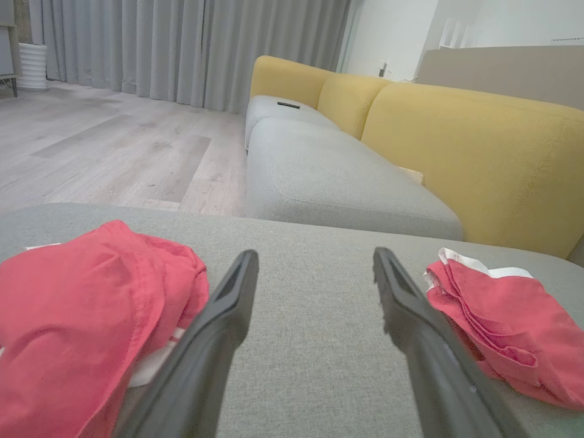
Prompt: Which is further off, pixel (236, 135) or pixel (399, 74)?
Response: Pixel (236, 135)

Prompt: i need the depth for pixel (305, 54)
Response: Roughly 3.47 m

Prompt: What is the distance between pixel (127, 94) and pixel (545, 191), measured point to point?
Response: Roughly 3.76 m

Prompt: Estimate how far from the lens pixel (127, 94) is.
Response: Roughly 3.31 m

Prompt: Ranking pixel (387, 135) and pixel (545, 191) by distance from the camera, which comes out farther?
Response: Pixel (387, 135)

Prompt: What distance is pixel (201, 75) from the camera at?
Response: Roughly 3.42 m

